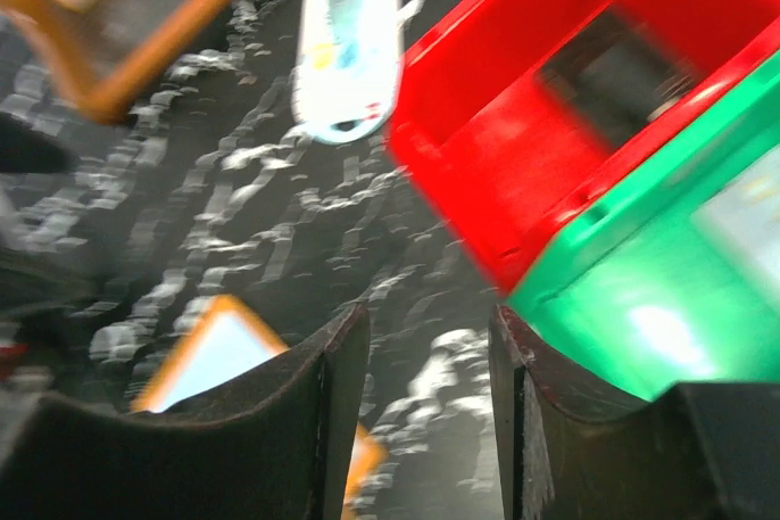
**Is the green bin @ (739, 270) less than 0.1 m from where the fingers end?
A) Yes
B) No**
B

